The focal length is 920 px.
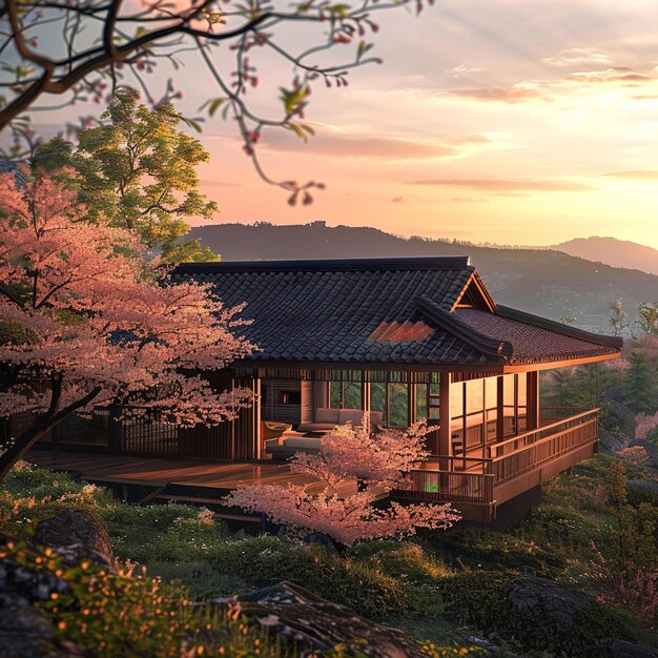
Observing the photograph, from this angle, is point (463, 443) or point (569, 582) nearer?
point (569, 582)

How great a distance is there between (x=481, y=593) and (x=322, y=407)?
1662cm

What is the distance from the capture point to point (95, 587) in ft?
23.3

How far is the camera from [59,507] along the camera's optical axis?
52.9ft

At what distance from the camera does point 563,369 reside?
46.3 m

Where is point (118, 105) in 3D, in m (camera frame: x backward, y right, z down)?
(-36.12, -8.24, -8.73)

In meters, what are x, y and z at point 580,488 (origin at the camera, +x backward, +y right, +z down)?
(-29.14, 7.94, 5.02)

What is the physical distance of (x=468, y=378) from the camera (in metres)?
21.7

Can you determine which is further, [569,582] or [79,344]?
[569,582]

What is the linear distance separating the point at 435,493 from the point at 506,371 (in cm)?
312

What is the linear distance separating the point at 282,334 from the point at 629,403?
87.9 feet

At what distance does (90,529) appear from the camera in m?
12.1

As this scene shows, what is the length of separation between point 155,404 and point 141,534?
7.89 feet

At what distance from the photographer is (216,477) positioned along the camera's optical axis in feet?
67.8

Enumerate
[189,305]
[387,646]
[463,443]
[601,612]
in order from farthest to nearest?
[463,443] > [189,305] > [601,612] > [387,646]

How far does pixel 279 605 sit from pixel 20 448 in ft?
23.2

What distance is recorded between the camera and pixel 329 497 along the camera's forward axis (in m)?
18.0

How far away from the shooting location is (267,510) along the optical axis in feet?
49.3

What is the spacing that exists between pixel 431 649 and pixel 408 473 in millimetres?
8875

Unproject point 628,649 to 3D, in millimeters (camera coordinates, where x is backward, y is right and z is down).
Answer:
(-13172, 4264, 4564)

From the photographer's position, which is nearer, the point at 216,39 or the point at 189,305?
the point at 216,39

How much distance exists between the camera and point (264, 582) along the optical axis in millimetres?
14180

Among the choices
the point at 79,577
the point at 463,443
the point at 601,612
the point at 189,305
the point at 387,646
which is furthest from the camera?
the point at 463,443
